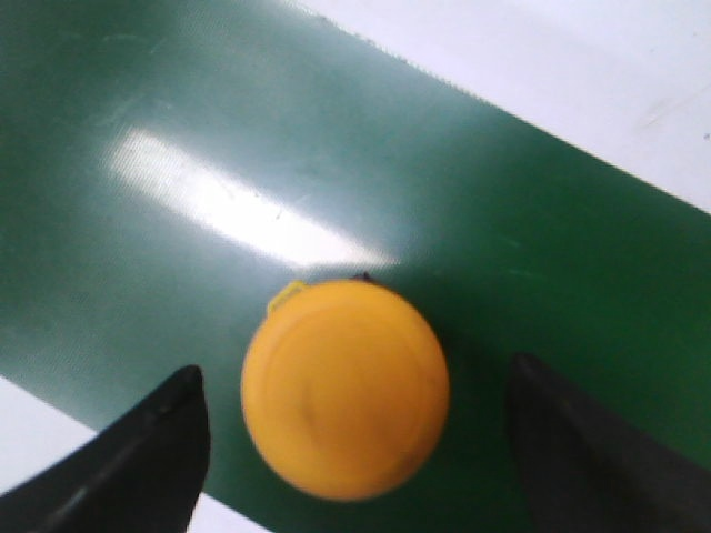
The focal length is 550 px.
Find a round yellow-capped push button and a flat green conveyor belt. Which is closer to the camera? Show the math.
Round yellow-capped push button: pixel (346, 386), depth: about 10.9 cm
Flat green conveyor belt: pixel (522, 243), depth: about 17.3 cm
Depths: 10.9 < 17.3
Closer: round yellow-capped push button
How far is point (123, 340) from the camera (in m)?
0.175
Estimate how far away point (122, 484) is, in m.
0.075
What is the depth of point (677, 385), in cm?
17.0
